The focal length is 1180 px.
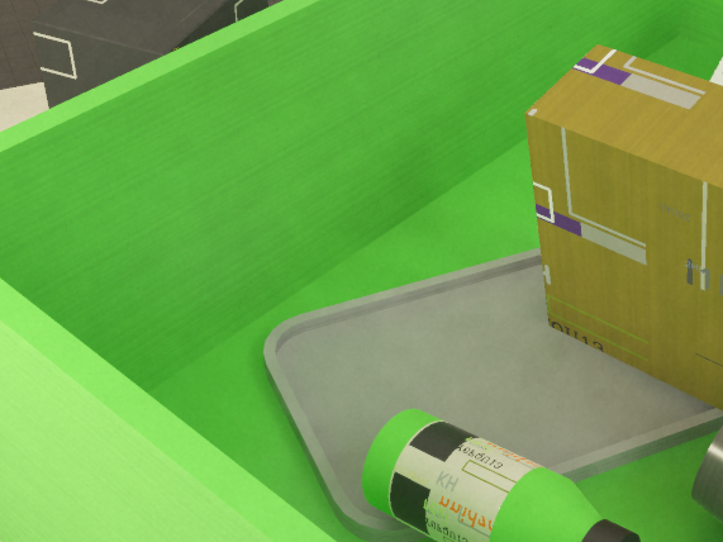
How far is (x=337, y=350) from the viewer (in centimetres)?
60.6

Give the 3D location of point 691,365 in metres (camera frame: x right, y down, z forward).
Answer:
(0.157, 0.045, 0.554)

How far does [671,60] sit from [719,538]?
417mm

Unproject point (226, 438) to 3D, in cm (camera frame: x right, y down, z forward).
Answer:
(-6.4, 7.9, 56.5)

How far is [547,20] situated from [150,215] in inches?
11.78

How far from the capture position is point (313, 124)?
1.920 feet

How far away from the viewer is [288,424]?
572 millimetres

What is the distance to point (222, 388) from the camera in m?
0.590

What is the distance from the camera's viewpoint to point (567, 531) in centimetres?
44.7

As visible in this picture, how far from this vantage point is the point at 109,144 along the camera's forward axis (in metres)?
0.492

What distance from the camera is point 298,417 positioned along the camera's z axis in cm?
56.1

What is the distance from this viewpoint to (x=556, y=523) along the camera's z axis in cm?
44.8

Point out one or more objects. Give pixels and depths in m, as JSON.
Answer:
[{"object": "bottle", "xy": [493, 505], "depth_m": 0.459}]
